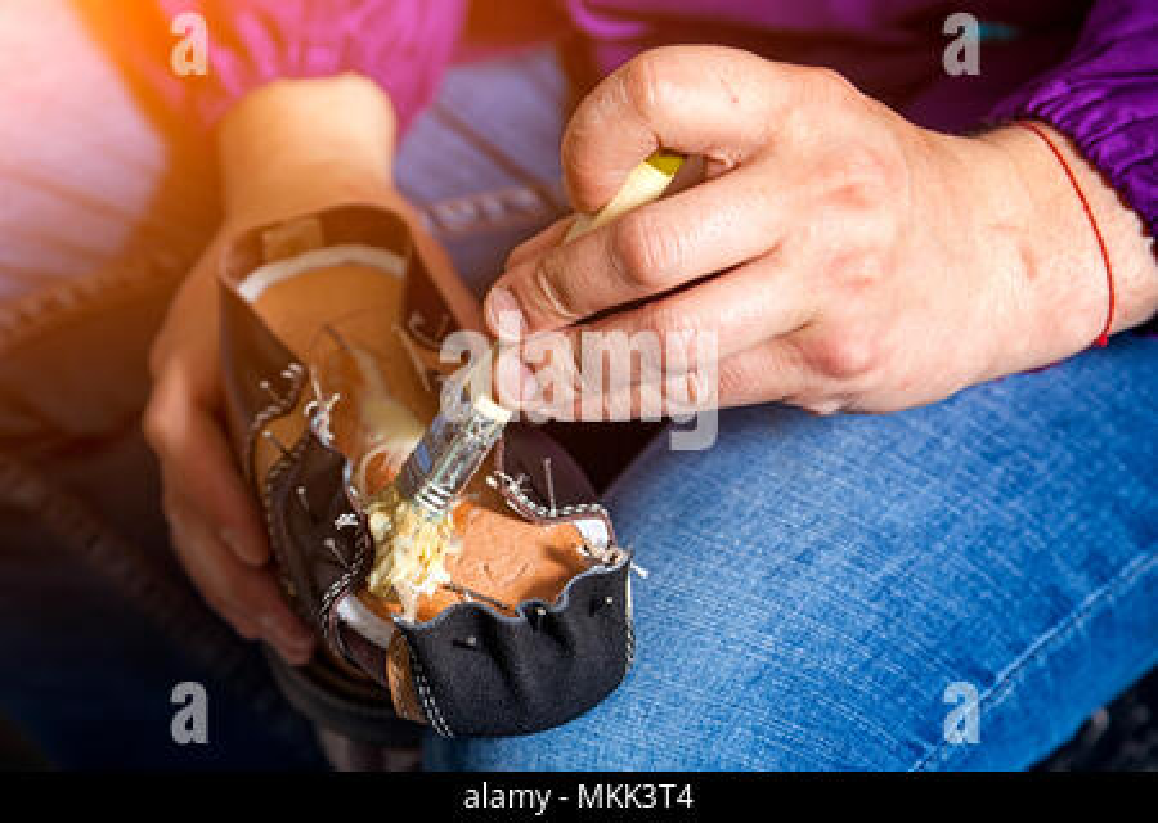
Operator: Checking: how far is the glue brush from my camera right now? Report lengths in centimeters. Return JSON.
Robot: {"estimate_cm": 46.4}
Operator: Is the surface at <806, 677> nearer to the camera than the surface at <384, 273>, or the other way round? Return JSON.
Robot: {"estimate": "surface at <806, 677>"}
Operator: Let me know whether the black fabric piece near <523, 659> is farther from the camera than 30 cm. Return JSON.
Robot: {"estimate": true}
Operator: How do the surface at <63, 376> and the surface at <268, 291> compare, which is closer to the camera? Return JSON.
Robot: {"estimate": "surface at <268, 291>"}
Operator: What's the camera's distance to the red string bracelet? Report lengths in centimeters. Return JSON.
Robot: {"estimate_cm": 50.7}
